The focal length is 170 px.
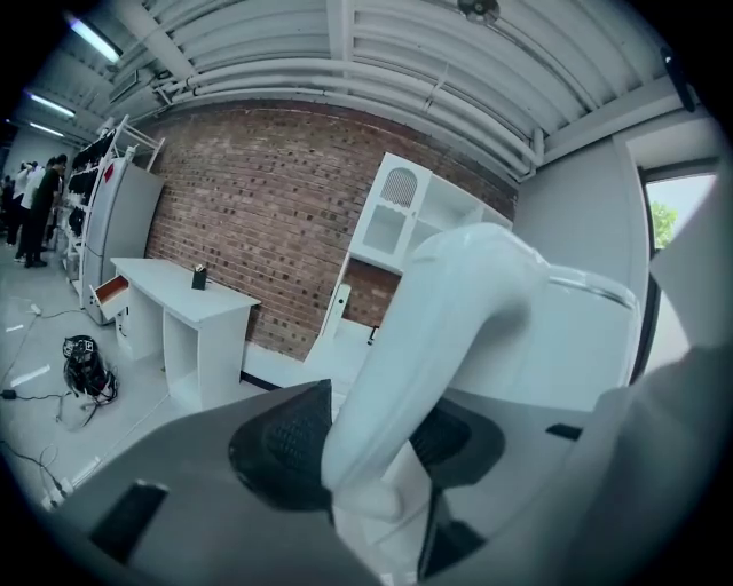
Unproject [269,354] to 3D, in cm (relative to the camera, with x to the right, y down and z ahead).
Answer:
(-79.0, 49.4, 128.0)

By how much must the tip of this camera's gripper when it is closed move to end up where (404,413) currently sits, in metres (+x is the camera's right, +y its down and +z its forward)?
(0.007, -0.009, -0.053)

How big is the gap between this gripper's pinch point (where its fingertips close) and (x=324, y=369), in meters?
0.660

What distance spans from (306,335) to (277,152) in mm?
1554

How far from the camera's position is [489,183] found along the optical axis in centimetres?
127.1

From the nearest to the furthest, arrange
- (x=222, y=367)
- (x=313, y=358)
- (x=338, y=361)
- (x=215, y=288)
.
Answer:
1. (x=313, y=358)
2. (x=338, y=361)
3. (x=222, y=367)
4. (x=215, y=288)

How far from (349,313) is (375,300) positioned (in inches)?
8.45

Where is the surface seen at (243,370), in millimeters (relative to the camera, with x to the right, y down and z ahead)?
(-1052, 655, 1240)

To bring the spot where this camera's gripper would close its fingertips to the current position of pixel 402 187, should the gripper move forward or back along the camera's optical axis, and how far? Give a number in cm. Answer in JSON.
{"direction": "forward", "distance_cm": 80.9}

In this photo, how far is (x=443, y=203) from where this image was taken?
1.134m

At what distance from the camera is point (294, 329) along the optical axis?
1294 millimetres

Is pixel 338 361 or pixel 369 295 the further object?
pixel 369 295

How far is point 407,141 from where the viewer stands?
3.884 feet

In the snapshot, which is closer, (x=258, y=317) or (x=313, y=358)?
(x=313, y=358)

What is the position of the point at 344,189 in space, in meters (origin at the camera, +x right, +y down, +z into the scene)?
(-0.165, -0.803, 1.201)

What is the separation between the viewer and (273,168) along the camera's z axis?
1136mm

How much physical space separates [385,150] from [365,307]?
1304 mm

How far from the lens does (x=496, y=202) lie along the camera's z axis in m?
1.294

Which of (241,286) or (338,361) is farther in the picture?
(241,286)

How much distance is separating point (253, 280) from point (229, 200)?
0.740 meters

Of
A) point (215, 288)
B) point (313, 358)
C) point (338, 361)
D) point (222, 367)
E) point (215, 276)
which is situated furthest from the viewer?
point (215, 276)

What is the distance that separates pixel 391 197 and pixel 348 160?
2.066 ft

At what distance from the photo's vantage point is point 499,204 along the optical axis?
1299mm

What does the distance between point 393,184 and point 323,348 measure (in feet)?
3.293

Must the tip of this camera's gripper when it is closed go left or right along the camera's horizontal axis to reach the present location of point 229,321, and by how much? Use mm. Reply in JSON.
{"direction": "left", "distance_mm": 847}

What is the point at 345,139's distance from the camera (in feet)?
3.771

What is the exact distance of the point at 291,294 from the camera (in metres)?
1.263
